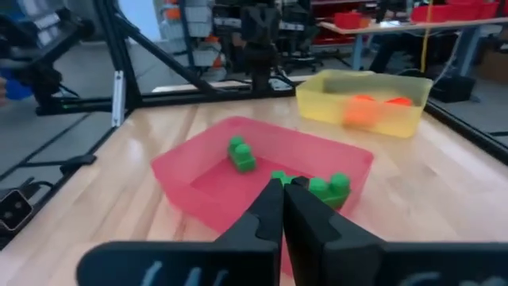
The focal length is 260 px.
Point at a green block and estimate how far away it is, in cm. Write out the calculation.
Position in the image: (242, 158)
Endpoints: (231, 139), (251, 170)
Size in the image = sqrt((251 - 231)^2 + (170 - 139)^2) = 37 px
Real size ≈ 6.4 cm
Distance from the camera = focal length * real size / size in the image = 260 * 6.4 / 37 = 45.0 cm
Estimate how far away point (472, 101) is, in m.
2.614
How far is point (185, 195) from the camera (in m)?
0.323
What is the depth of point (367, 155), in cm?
33.8
